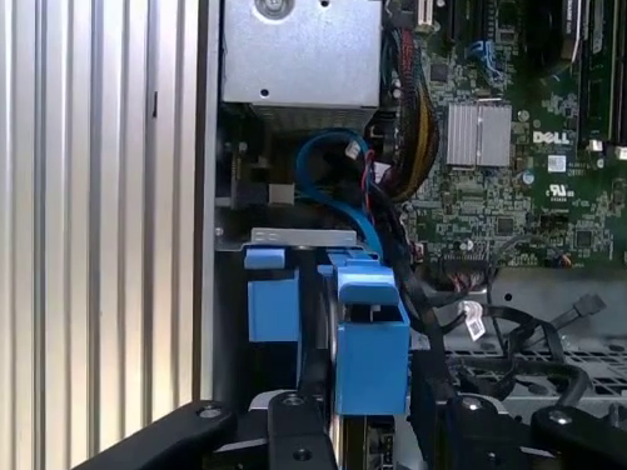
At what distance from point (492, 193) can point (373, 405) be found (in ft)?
0.762

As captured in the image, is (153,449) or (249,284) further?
(249,284)

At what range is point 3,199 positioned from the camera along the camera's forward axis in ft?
1.207

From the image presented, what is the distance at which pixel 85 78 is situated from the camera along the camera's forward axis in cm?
35.9

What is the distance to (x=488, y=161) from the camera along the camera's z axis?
1.089ft

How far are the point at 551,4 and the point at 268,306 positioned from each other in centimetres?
24.0

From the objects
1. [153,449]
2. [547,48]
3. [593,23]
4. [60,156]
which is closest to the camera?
[153,449]

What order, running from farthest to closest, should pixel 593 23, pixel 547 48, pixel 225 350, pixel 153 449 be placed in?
pixel 593 23 > pixel 547 48 > pixel 225 350 > pixel 153 449

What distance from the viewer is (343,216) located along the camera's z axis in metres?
0.266

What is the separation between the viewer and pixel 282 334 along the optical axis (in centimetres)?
21.2

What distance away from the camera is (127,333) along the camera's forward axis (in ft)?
1.235

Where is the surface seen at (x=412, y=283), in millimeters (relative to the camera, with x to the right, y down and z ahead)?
(48, 23, 238)

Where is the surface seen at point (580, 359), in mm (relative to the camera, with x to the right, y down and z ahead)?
(183, 86, 333)

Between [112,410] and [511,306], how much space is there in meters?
0.308

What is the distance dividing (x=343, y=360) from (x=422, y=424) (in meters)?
0.030

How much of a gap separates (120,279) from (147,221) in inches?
1.86

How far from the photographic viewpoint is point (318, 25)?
193 millimetres

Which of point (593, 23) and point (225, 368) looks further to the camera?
point (593, 23)

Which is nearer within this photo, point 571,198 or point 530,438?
point 530,438

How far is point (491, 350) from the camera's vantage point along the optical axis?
35.2 cm

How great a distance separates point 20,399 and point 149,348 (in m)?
0.105

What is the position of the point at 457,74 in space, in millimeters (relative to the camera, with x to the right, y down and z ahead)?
(99, -111, 332)

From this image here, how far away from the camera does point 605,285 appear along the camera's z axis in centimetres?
35.6
